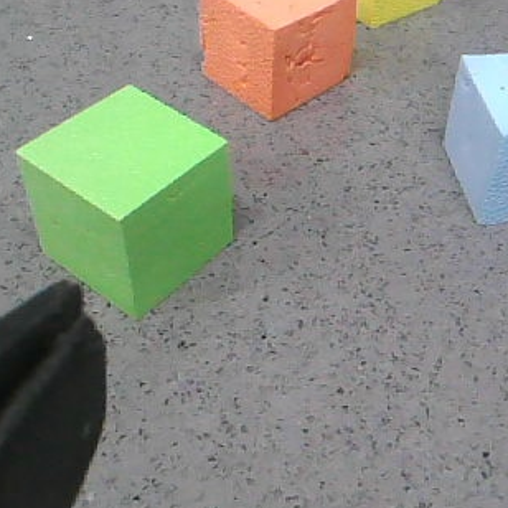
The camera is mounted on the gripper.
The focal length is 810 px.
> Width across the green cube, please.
9.0 cm.
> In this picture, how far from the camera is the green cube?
31.6 cm.
